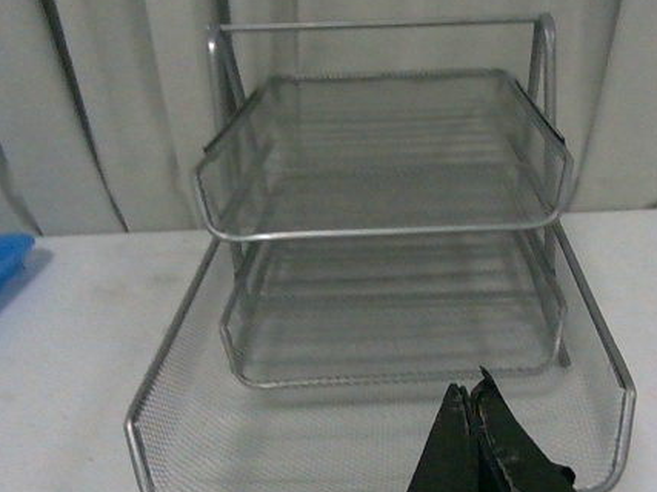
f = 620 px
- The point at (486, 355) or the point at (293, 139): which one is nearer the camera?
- Of the point at (486, 355) and the point at (293, 139), nearest the camera position is the point at (486, 355).
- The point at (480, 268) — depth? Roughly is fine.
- From where the picture was taken, the point at (480, 268) is about 67cm away.
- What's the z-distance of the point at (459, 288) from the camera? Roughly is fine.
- The z-distance from the camera to the point at (459, 288) is 64cm.
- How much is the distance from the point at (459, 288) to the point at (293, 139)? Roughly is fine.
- A straight line from the point at (459, 288) to the point at (293, 139) would be 27cm long.
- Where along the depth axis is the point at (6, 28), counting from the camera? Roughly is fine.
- The camera depth at the point at (6, 28) is 67cm.
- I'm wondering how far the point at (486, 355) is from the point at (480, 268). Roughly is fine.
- The vector from the point at (480, 268) to the point at (486, 355) has a length of 15cm.
